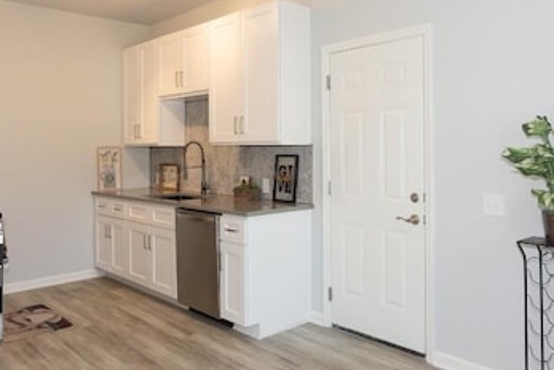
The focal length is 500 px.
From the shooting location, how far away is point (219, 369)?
10.6 ft

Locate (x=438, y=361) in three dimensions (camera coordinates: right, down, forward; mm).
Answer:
(986, 1062, 3099)

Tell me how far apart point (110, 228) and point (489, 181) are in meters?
3.76

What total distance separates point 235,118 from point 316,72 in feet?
2.54

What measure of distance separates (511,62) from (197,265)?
105 inches

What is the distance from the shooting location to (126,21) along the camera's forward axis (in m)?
5.60

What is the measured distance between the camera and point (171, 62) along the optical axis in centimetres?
479

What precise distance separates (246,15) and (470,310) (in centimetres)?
263

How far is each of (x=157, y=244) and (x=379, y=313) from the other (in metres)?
2.02

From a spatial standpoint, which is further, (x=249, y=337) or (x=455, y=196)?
(x=249, y=337)

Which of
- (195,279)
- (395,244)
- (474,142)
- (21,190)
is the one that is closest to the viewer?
(474,142)

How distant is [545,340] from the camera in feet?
8.52

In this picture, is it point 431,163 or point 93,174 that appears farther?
point 93,174

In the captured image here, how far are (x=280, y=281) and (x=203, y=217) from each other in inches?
29.5

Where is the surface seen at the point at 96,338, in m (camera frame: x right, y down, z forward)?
(-1.25, 1.07, 3.77)

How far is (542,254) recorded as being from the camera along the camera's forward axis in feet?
8.10

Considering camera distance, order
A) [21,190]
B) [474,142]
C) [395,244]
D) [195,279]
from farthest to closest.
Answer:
[21,190]
[195,279]
[395,244]
[474,142]

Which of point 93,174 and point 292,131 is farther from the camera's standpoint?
point 93,174

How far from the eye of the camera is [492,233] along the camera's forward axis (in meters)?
2.77

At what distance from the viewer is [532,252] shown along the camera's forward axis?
2609mm

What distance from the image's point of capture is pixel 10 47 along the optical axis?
4.88 metres

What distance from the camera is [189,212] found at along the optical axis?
4.05 metres

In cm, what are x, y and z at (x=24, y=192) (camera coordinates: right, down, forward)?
(-240, 5, 506)
